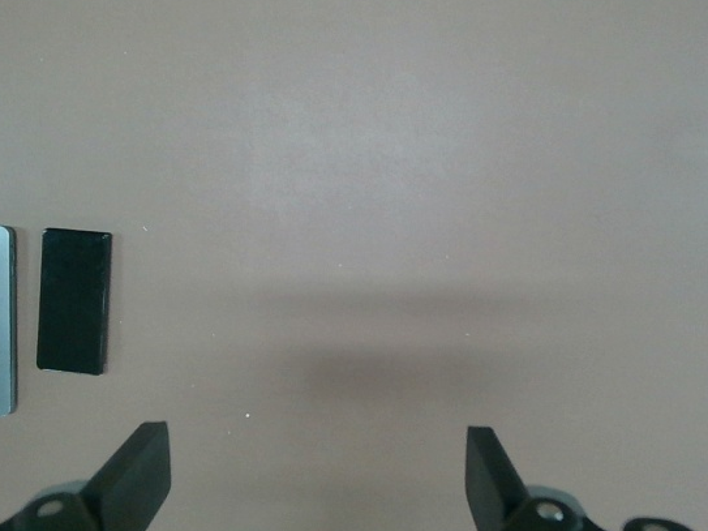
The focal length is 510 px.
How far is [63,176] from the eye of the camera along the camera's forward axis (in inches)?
21.29

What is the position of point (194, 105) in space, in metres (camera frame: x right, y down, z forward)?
(-0.168, -0.170, 0.528)

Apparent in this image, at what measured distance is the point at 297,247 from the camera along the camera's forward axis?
543mm

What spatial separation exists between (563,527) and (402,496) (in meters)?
0.514

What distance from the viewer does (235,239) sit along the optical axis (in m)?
0.543

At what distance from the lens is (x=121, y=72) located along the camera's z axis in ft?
1.727

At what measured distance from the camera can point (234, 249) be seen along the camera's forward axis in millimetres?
545

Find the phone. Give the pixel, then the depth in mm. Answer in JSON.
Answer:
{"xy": [73, 300], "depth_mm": 546}

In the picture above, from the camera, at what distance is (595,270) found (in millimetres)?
537

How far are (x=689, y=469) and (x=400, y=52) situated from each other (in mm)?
553

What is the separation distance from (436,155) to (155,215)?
0.307 metres

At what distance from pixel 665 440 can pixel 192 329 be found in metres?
0.536

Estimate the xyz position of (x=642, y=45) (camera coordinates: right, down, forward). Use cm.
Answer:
(29.7, -22.8, 50.9)

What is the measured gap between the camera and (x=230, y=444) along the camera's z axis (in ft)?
1.868

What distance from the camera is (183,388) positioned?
564 mm

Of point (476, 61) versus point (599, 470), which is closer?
point (476, 61)

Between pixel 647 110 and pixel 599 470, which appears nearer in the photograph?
pixel 647 110
